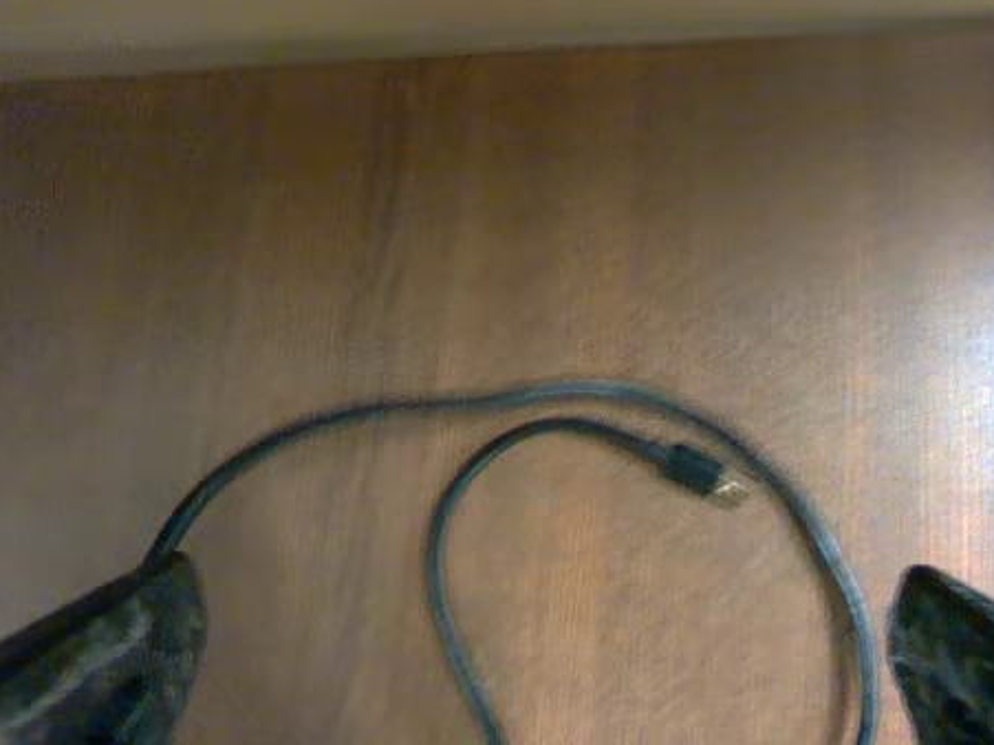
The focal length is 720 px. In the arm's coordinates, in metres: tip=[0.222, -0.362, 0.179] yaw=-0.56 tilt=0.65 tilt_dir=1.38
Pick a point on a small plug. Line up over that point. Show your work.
Small plug: at (688, 468)
Spot straight below the gripper: (686, 519)
Error right in the image ~ 0.002 m
Error up in the image ~ 0.019 m
Image right, in the arm's axes = (cos(yaw), sin(yaw)) = (cos(-0.56), sin(-0.56)) = (0.847, -0.531)
Image up, in the arm's axes = (-sin(yaw), cos(yaw)) = (0.531, 0.847)
Move = error right * image right + error up * image up = 0.002 * (0.847, -0.531) + 0.019 * (0.531, 0.847) = (0.012, 0.015) m
Target = tip + move = (0.222, -0.362) + (0.012, 0.015) = (0.234, -0.347) m
Length of the move = sqrt(0.012**2 + 0.015**2) = 0.019 m
Lined up already (within 0.02 m)? 0.019 < 0.02, so yes
